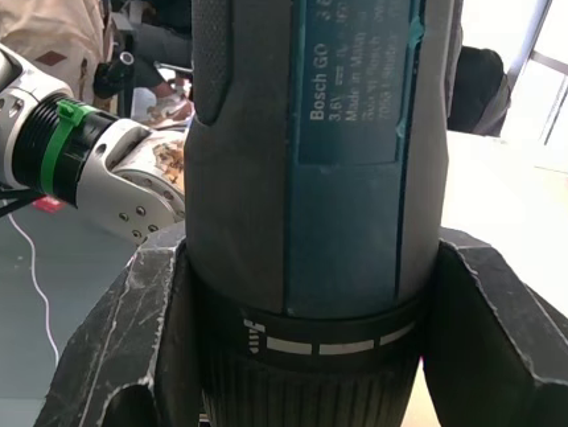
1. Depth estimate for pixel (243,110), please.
6 centimetres.
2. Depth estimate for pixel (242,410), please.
8 centimetres.
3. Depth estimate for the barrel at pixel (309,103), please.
6 centimetres.
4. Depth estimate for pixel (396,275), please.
7 centimetres.
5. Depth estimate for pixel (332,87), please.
6 centimetres.
